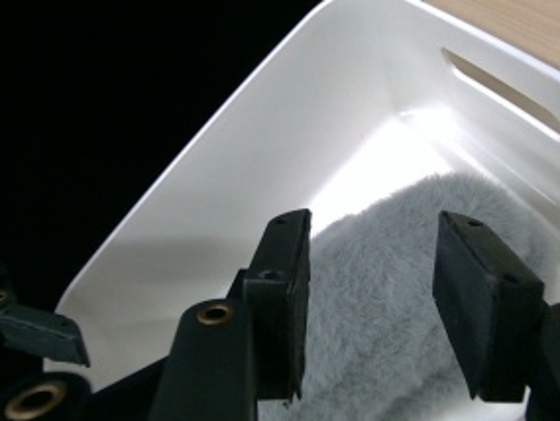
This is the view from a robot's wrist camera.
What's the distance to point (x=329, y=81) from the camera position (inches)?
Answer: ~9.6 in
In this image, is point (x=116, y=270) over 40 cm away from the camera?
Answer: no
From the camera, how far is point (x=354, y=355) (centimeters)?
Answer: ~17.1 cm
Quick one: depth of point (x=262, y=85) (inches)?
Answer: ~9.3 in
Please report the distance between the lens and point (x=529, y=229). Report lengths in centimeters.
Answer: ~15.5 cm
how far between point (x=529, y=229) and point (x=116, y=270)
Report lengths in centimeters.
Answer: ~23.2 cm
